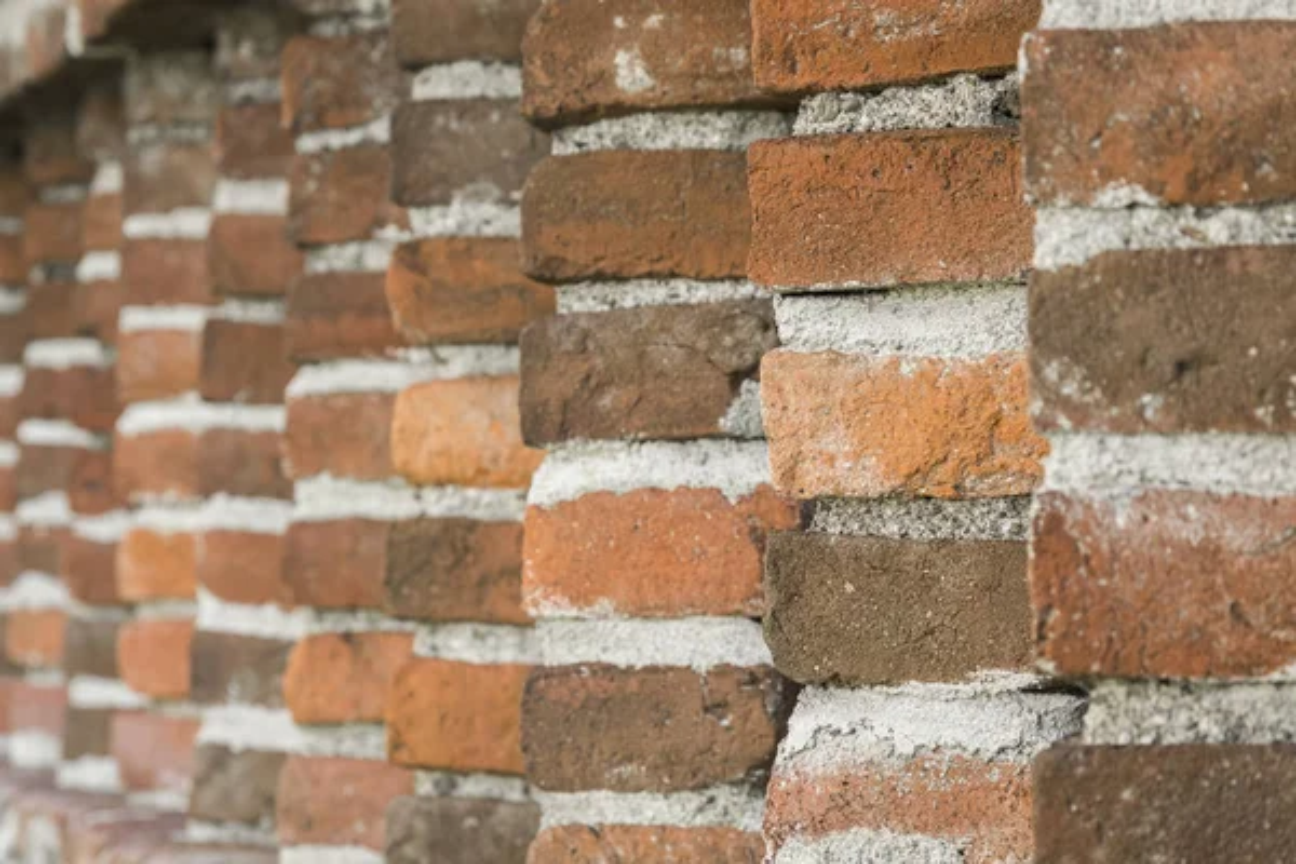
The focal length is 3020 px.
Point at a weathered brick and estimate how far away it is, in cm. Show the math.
Pixel: (899, 426)
Endpoints: (765, 417), (1046, 443)
Apparent size = √((1046 - 765)² + (443 - 417)²) = 282 px
Actual size ≈ 10.0 cm
Distance = focal length × actual size / apparent size = 3020 × 10.0 / 282 = 107.1 cm
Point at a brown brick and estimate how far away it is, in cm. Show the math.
Pixel: (897, 206)
Endpoints: (752, 214), (1027, 206)
Apparent size = √((1027 - 752)² + (214 - 206)²) = 275 px
Actual size ≈ 9.8 cm
Distance = focal length × actual size / apparent size = 3020 × 9.8 / 275 = 107.6 cm
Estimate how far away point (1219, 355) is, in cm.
92.9
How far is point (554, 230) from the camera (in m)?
1.226
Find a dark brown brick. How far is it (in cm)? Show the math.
Pixel: (651, 726)
Endpoints: (523, 733), (783, 722)
Apparent size = √((783 - 523)² + (733 - 722)²) = 260 px
Actual size ≈ 10.2 cm
Distance = focal length × actual size / apparent size = 3020 × 10.2 / 260 = 118.5 cm
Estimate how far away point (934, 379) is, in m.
1.064
